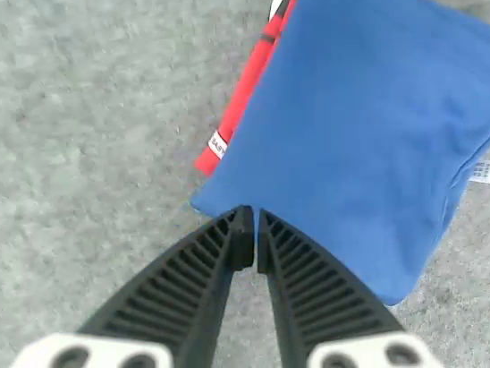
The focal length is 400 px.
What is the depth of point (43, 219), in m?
0.263
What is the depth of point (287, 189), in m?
0.233
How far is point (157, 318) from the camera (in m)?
0.085
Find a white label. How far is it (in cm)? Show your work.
Position in the image: (486, 170)
Edges: (484, 183), (487, 160)
Span in pixels = √((487 - 484)² + (183 - 160)²) = 23 px
Actual span ≈ 1.4 cm
Depth = focal length · actual span / span in pixels = 400 · 1.4 / 23 = 24.3 cm
